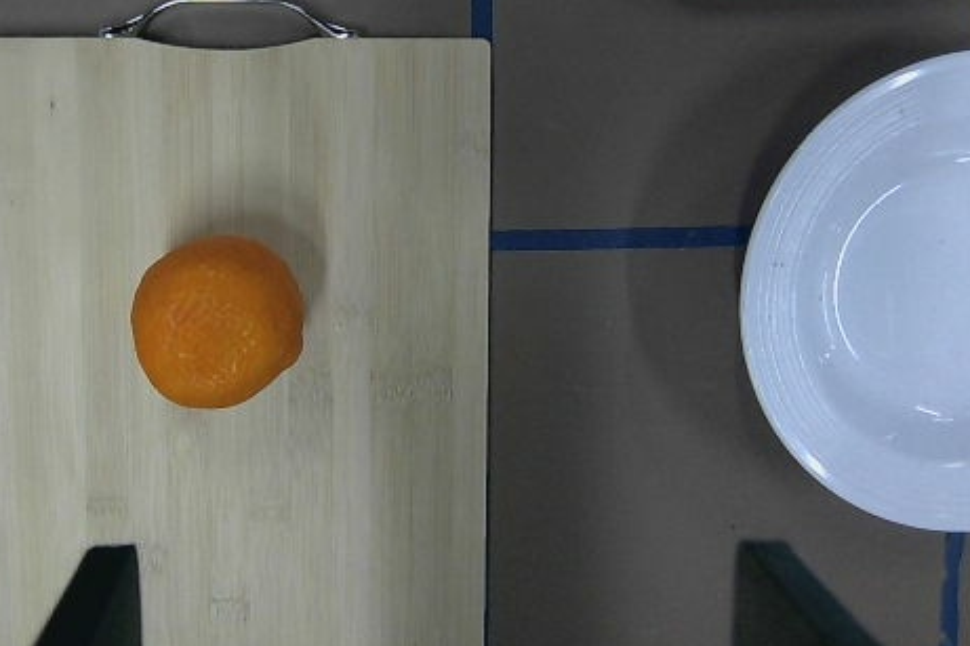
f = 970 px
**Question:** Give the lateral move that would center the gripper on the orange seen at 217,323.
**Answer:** Left by 6.7 cm

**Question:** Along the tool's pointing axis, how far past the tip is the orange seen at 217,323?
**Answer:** 22.9 cm

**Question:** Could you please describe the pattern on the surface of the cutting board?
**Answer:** The cutting board has a pale wood grain with fine streaks running up and down the photo.

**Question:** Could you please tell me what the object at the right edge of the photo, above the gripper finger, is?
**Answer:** It is a white plate or shallow dish, partly cut off by the edge of the photo.

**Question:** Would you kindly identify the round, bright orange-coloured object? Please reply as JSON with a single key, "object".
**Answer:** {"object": "orange"}

